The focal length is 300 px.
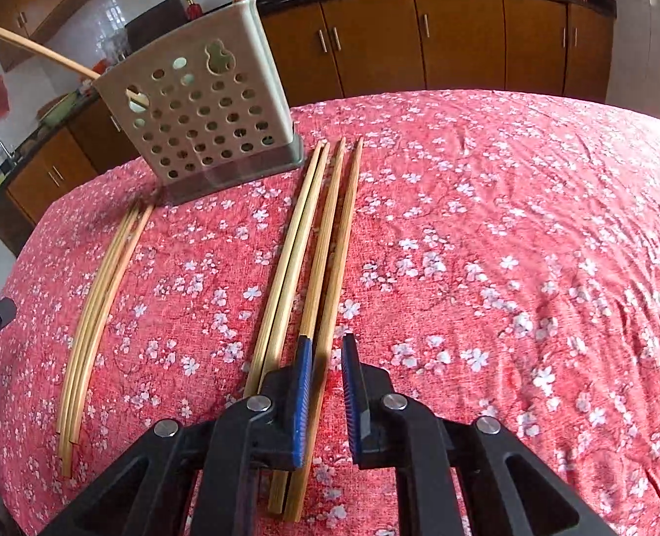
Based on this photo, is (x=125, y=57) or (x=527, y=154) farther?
(x=125, y=57)

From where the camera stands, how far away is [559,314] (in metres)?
0.120

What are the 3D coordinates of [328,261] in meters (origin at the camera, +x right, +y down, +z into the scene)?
(-0.001, -0.004, 0.175)

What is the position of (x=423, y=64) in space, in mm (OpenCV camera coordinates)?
(414, -899, 1075)

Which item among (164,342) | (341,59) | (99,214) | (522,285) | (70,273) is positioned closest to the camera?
(522,285)

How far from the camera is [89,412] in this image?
0.464ft

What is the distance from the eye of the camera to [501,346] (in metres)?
0.123

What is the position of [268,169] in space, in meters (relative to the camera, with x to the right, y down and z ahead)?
(-0.052, -0.083, 0.242)

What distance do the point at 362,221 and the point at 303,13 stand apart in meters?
1.230

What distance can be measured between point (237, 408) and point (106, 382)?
0.155 m

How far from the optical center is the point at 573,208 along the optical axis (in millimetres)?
159

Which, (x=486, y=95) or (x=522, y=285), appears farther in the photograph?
(x=486, y=95)

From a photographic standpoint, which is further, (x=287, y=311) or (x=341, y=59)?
(x=341, y=59)

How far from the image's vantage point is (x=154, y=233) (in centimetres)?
24.0

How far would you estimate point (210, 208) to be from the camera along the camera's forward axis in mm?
238

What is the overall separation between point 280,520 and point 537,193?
0.246 meters

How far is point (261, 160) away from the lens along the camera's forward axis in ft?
0.771

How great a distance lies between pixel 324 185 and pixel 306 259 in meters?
0.071

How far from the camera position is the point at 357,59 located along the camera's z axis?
107.6 centimetres

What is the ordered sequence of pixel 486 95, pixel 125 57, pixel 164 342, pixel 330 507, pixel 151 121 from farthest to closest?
pixel 125 57 → pixel 486 95 → pixel 151 121 → pixel 164 342 → pixel 330 507

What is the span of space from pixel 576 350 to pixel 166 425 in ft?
0.558

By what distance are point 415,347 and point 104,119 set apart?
1.826 m

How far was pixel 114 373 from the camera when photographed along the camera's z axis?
0.157m
